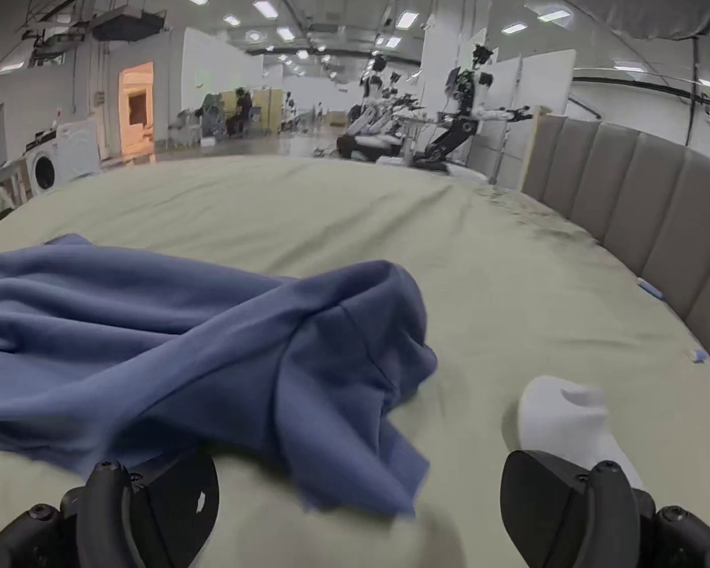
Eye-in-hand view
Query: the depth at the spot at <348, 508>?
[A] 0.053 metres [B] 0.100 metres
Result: [B]
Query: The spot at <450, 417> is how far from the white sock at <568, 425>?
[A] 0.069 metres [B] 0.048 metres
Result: [A]
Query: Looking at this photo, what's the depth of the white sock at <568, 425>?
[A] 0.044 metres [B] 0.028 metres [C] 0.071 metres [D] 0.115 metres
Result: [D]
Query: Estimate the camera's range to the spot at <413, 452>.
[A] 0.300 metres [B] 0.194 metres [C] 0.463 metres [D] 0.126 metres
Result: [D]
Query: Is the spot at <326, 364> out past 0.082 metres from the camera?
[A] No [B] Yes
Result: [B]
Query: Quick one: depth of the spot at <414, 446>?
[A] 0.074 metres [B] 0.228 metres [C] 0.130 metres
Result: [C]
